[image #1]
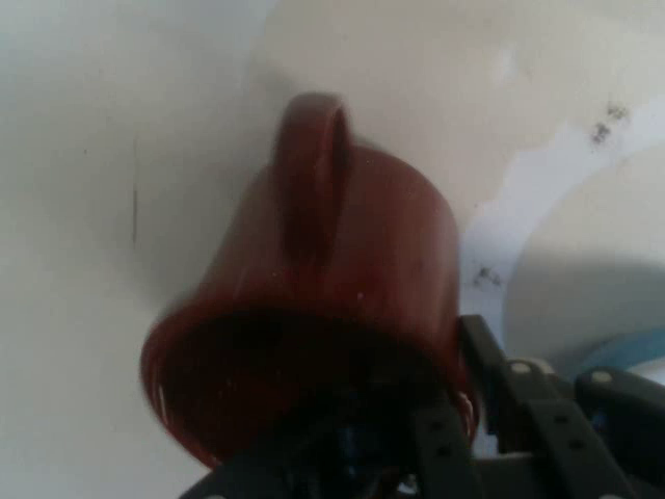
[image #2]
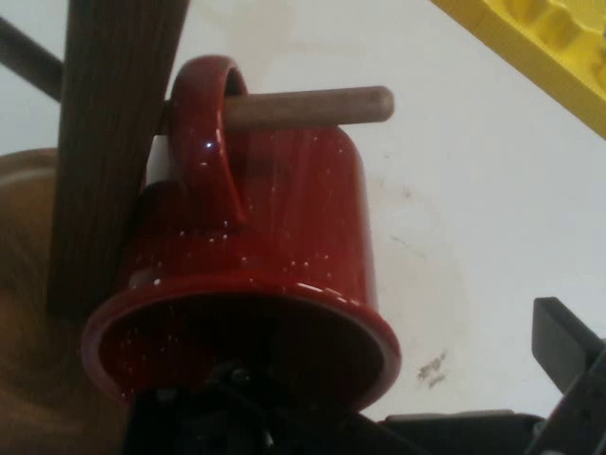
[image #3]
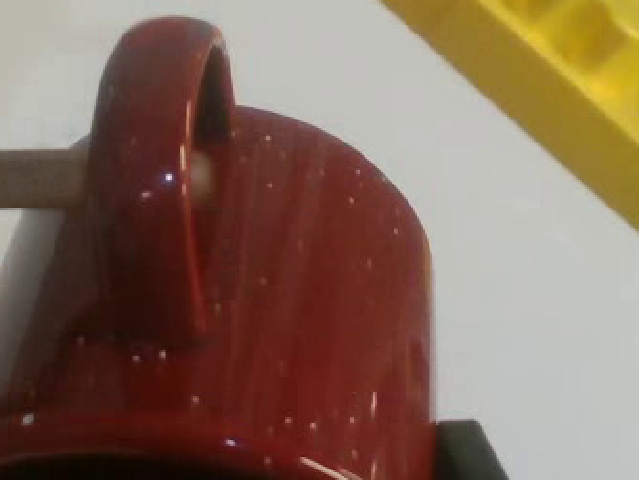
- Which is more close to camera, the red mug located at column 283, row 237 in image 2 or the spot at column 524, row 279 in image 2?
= red mug located at column 283, row 237 in image 2
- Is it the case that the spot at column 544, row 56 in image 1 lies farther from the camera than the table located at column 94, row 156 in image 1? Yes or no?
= No.
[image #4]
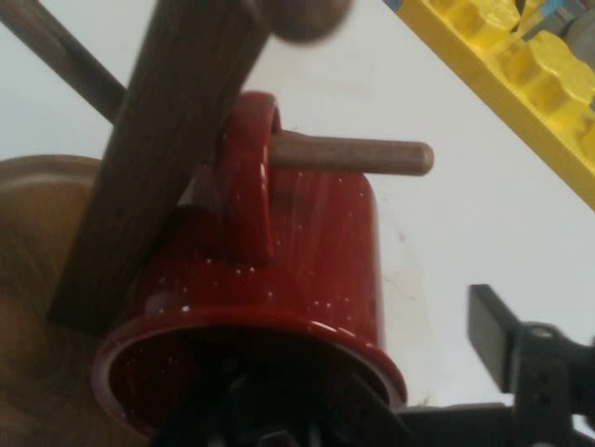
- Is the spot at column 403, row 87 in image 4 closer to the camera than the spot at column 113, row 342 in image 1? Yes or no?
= No.
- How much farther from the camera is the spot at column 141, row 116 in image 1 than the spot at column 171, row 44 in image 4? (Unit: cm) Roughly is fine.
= 13
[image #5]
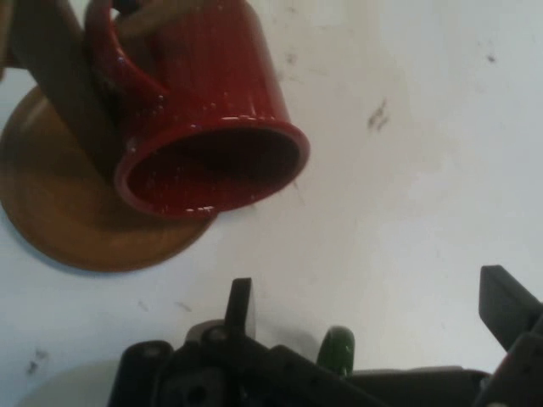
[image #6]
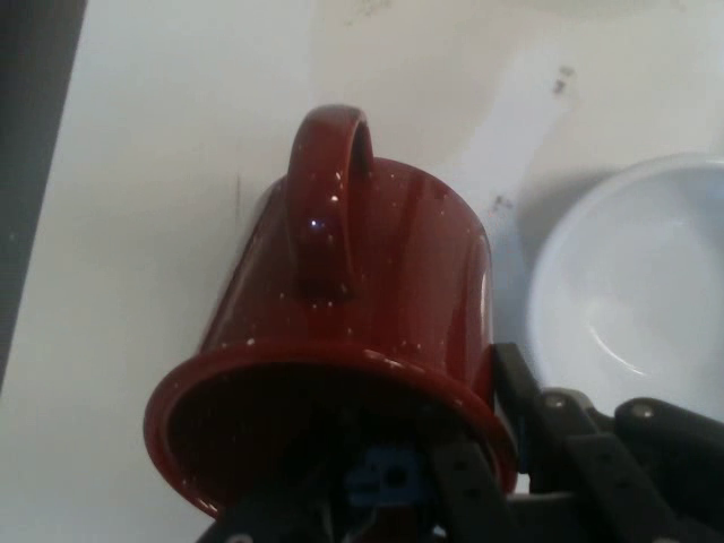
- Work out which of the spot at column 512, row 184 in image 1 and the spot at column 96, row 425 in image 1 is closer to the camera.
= spot at column 512, row 184 in image 1
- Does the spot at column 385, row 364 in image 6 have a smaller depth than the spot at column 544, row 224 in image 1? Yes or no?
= Yes.
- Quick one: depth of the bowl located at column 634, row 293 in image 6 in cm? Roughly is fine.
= 36
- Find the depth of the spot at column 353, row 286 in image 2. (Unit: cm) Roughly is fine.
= 17
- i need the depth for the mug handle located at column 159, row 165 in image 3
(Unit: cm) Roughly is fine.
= 14
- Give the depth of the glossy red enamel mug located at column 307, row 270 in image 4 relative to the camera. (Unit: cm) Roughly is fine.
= 17
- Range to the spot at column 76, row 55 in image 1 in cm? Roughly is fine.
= 26
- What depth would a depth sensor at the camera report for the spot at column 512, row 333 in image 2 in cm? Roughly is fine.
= 35
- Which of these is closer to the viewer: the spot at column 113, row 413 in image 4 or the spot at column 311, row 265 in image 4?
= spot at column 311, row 265 in image 4
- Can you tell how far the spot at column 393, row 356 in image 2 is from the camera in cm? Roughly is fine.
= 18
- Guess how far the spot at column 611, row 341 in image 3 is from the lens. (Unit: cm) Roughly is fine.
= 52
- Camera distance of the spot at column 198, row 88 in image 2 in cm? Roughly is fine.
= 16
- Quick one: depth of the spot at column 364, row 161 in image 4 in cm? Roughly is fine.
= 16
